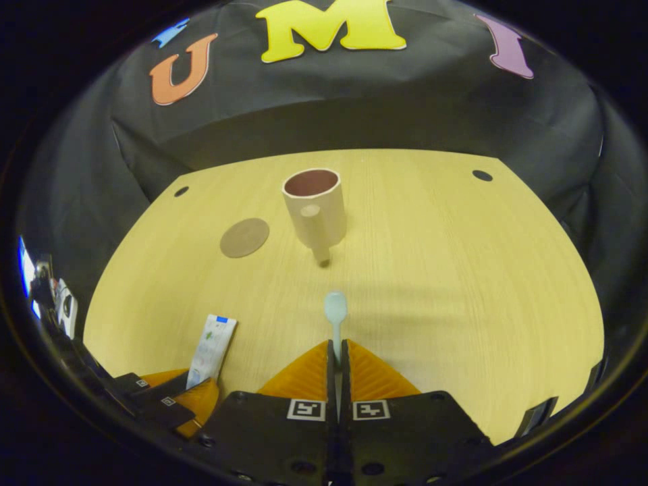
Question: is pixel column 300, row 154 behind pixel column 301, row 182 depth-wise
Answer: yes

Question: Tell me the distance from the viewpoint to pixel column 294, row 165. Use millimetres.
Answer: 552 millimetres.

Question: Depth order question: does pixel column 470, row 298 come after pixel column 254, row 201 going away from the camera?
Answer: no

